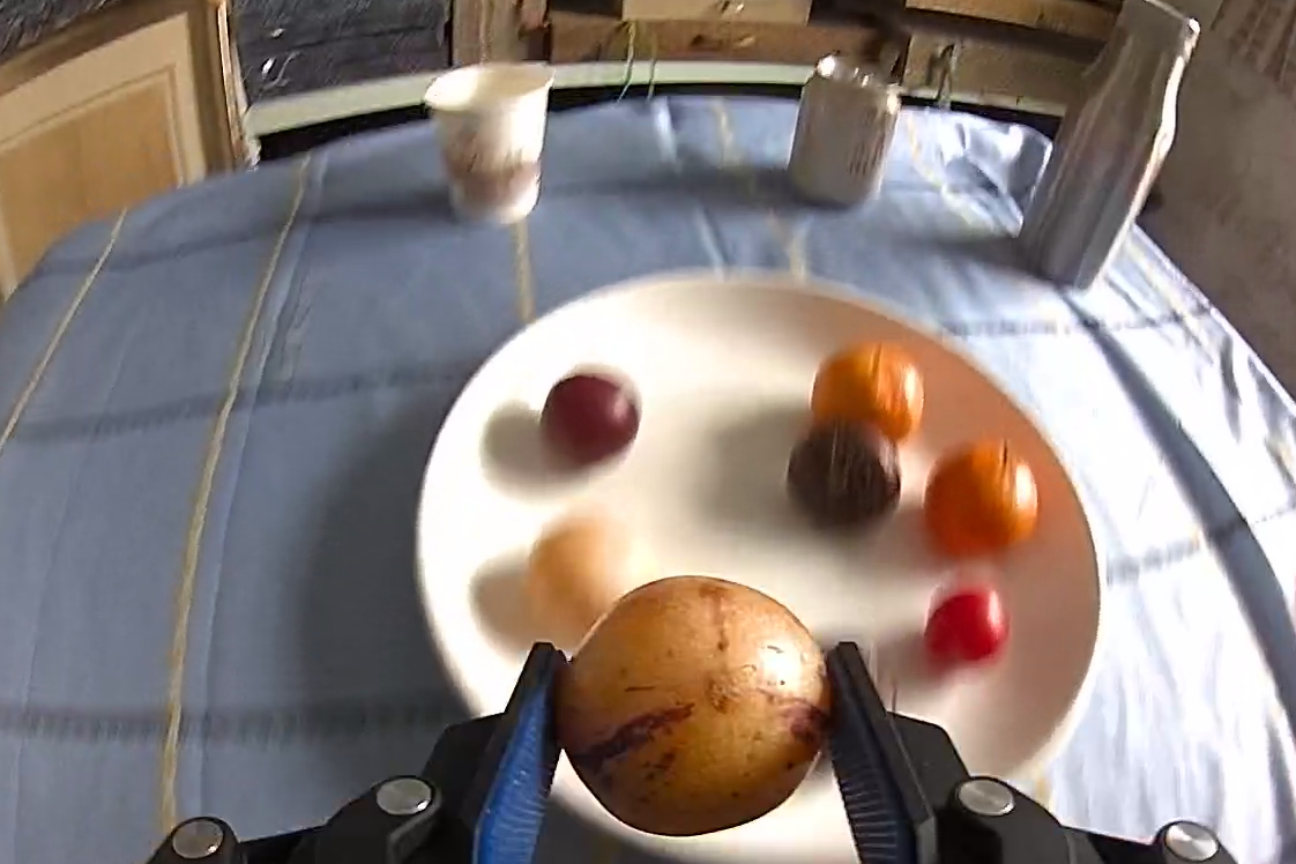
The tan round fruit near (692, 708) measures 4 centimeters across.
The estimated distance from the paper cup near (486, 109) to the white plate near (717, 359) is 19 centimeters.
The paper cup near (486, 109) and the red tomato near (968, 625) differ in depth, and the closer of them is the red tomato.
